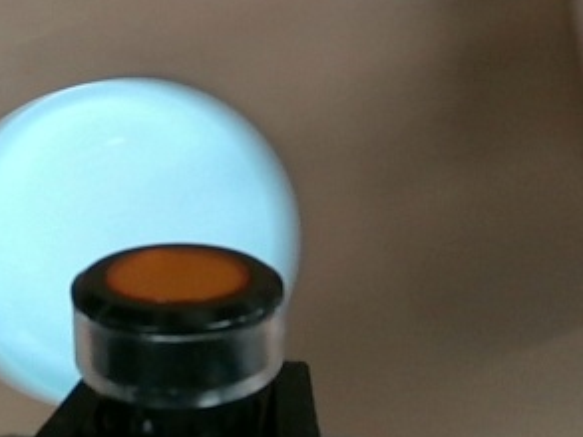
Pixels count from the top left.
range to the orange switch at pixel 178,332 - 4.7 inches
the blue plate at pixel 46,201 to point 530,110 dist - 11.5 inches
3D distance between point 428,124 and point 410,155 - 0.9 inches
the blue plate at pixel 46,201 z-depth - 16.3 inches
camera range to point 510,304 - 19.8 inches
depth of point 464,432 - 20.3 inches
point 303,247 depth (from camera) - 18.3 inches
